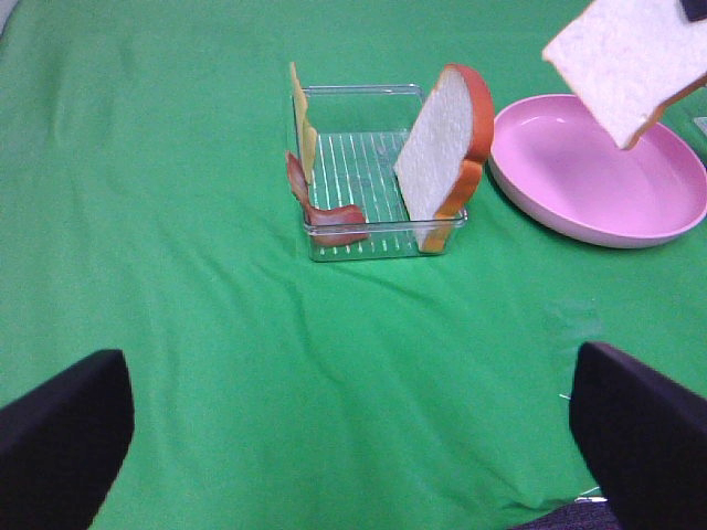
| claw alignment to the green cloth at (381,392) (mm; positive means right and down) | [25, 167] |
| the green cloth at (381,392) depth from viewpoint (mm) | 389 |
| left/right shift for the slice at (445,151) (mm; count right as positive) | 79 |
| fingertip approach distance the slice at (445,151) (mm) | 325 |
